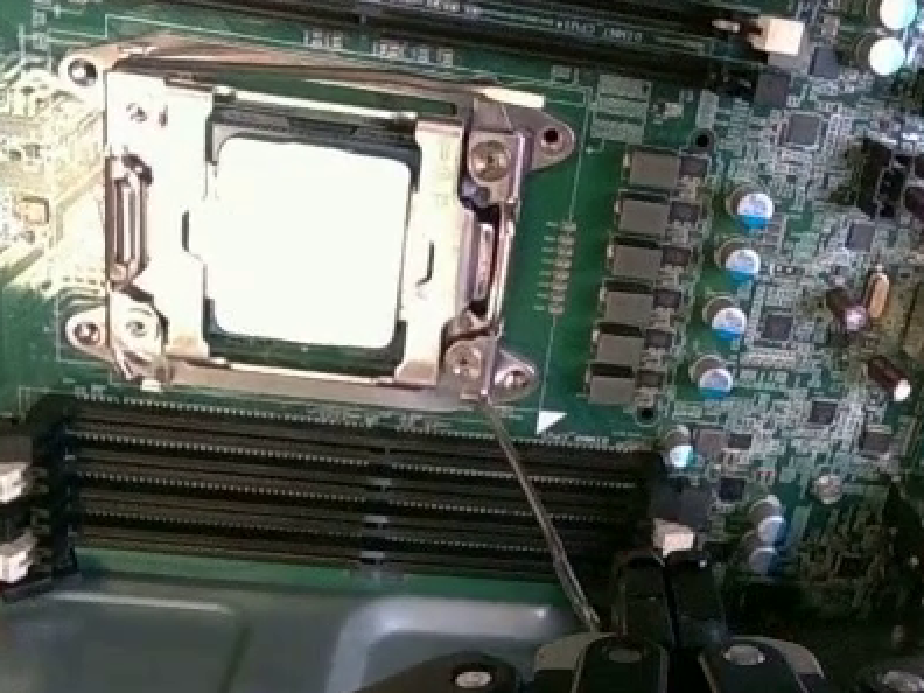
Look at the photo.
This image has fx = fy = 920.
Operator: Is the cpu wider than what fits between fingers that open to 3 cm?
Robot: yep
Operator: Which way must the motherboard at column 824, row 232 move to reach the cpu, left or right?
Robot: left
